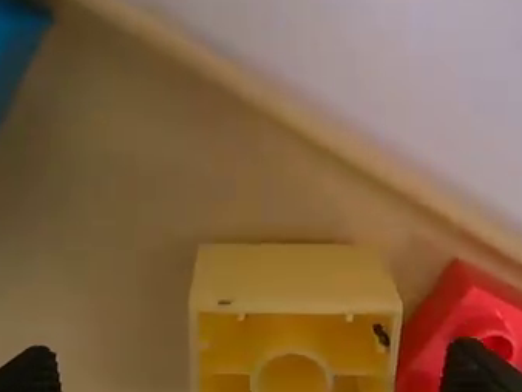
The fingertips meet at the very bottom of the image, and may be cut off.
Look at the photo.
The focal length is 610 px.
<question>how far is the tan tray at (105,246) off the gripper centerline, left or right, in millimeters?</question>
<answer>Should be 28 millimeters to the left.</answer>
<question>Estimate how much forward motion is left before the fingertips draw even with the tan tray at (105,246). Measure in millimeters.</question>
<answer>The tan tray at (105,246) is 26 millimeters ahead.</answer>
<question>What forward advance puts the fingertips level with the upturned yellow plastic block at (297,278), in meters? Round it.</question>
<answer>Still 0.01 meters.</answer>
